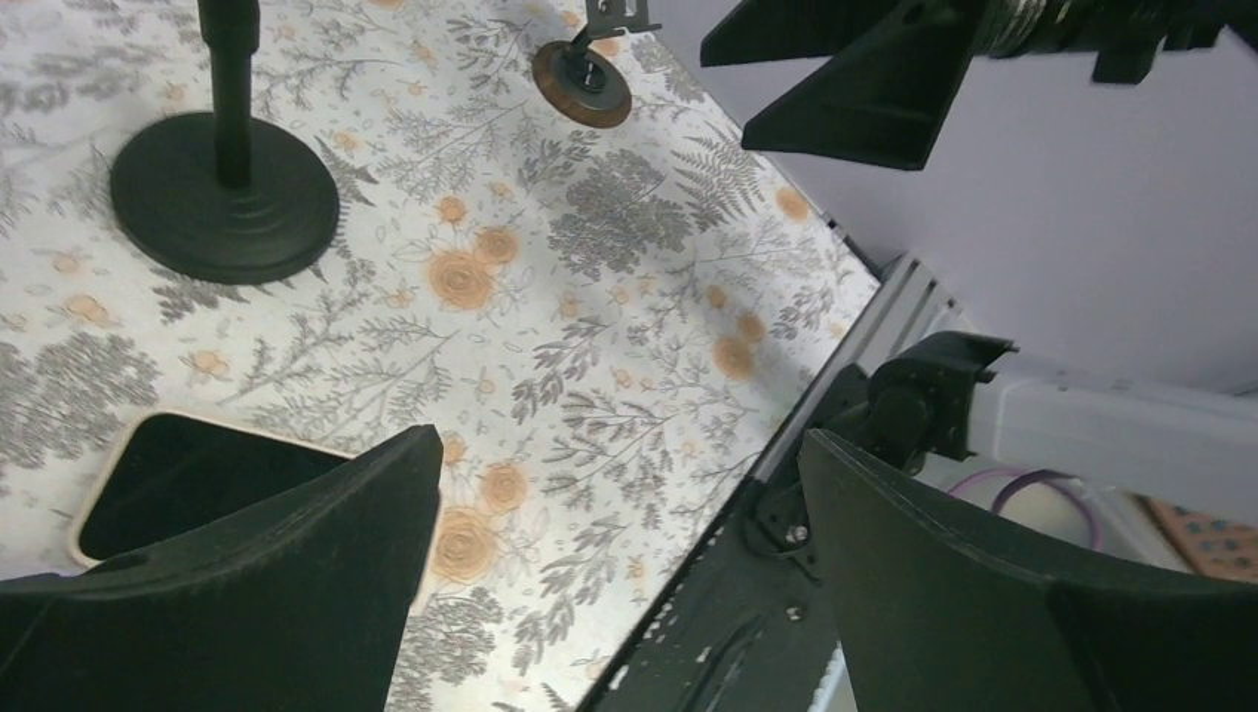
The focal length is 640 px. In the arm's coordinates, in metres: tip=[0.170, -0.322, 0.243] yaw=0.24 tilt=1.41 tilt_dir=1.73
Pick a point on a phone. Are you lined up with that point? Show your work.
Phone: pixel (195, 467)
Where the gripper would land, going straight down: (413, 595)
Offset right in the image: about -0.112 m
Offset up in the image: about 0.046 m
Image right, in the arm's axes = (cos(yaw), sin(yaw)) = (cos(0.24), sin(0.24)) = (0.971, 0.238)
Image up, in the arm's axes = (-sin(yaw), cos(yaw)) = (-0.238, 0.971)
Move = offset right * image right + offset up * image up = -0.112 * (0.971, 0.238) + 0.046 * (-0.238, 0.971) = (-0.120, 0.018) m
New position = tip + move = (0.170, -0.322) + (-0.120, 0.018) = (0.050, -0.304) m
Distance to move = sqrt((-0.120)^2 + 0.018^2) = 0.121 m
Lined up (within 0.02 m)? 0.121 >= 0.02, so no
